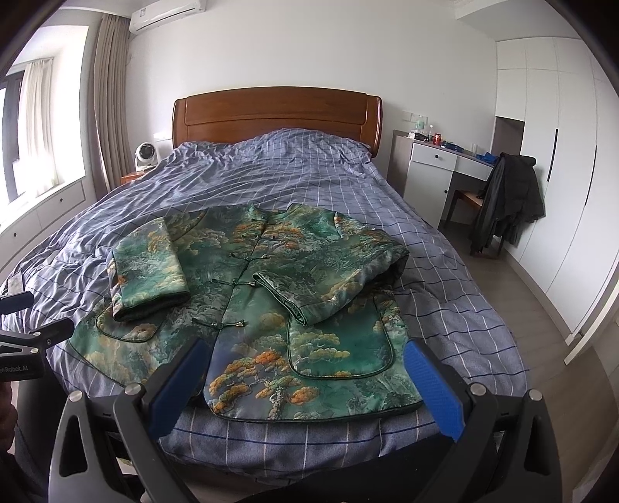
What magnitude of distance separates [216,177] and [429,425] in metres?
1.262

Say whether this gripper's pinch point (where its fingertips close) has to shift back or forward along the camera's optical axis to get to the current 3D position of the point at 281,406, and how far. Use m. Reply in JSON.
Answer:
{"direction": "forward", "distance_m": 0.101}

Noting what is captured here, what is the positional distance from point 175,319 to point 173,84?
2398mm

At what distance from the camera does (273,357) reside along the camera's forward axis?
0.922 feet

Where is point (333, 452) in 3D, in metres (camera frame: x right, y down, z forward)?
(0.035, 0.221, 0.219)

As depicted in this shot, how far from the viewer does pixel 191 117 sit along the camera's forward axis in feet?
5.297

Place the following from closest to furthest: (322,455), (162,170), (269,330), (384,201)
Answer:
(322,455), (269,330), (384,201), (162,170)

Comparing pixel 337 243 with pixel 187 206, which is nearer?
pixel 337 243

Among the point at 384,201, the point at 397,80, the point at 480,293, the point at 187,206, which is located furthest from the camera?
the point at 397,80

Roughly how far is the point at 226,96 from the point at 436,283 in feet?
6.736

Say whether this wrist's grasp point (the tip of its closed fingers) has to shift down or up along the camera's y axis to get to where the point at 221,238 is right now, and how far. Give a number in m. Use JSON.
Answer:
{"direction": "up", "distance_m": 0.108}

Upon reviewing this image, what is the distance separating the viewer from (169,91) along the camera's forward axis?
1530 mm

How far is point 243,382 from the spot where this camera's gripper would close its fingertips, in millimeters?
177

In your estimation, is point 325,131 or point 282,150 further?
point 325,131

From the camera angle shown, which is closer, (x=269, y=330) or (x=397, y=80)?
(x=269, y=330)

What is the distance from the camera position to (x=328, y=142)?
1.484 metres

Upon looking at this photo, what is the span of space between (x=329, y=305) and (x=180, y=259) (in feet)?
1.085

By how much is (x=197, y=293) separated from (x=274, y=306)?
134mm

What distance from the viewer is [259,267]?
0.443 meters

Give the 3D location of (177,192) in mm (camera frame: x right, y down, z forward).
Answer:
(-549, -327, 888)

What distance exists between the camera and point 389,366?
0.265 meters

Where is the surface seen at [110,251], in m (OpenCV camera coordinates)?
(-0.429, -0.035, 0.399)

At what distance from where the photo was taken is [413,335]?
0.348 meters

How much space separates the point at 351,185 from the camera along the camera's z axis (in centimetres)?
103.1

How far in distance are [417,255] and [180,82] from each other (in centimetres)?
242.6

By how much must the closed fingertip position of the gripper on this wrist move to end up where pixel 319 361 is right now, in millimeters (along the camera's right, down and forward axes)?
(18, 79, 145)

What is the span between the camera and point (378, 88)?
1.546 meters
